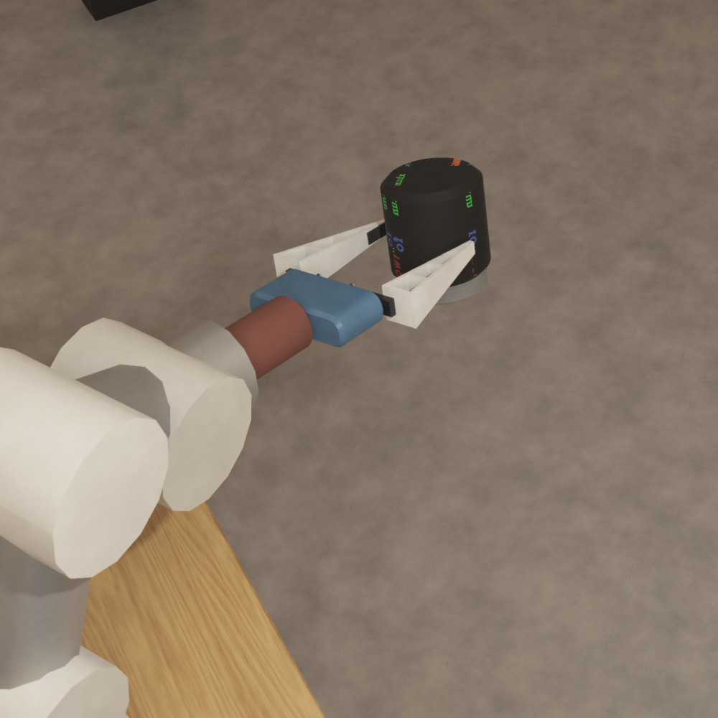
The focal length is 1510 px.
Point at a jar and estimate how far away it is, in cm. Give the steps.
Location: (437, 220)
Edges: (387, 237), (487, 225)
Apparent size = √((487 − 387)² + (237 − 225)²) = 101 px
Physical size ≈ 7.9 cm
Depth = focal length × physical size ÷ apparent size = 1510 × 7.9 ÷ 101 = 118.1 cm
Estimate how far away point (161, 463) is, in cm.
86.4
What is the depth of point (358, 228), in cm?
121.3
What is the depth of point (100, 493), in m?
0.820
